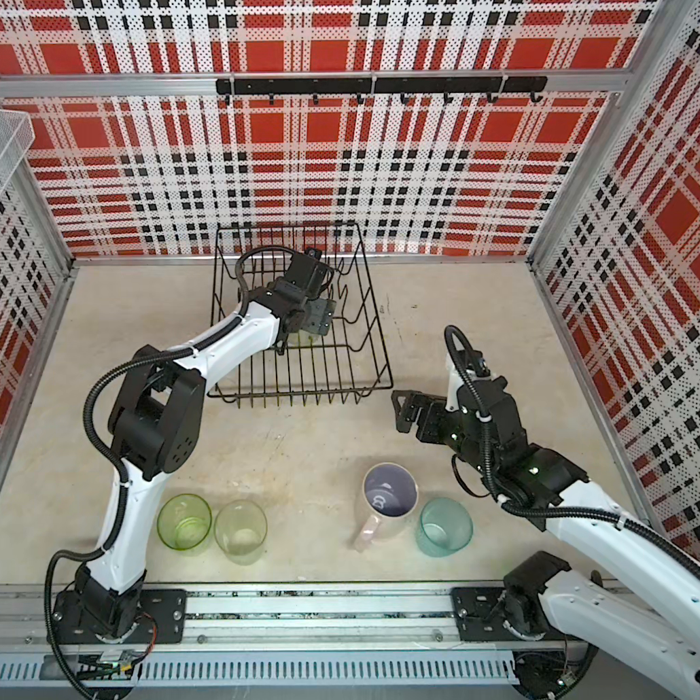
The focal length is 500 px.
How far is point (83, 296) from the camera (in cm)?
118.2
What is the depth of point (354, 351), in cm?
106.6
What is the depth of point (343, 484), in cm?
88.4
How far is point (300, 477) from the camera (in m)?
0.893
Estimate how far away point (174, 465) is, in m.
0.570
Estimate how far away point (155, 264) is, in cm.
127.7
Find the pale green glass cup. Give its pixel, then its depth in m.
(240, 518), 0.739 m
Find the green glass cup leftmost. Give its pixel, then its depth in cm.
(185, 518), 83.2 cm
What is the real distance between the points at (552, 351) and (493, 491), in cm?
58.6
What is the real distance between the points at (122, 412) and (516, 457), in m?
0.482
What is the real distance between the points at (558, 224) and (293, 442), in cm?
79.0
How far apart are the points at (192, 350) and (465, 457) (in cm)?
39.1
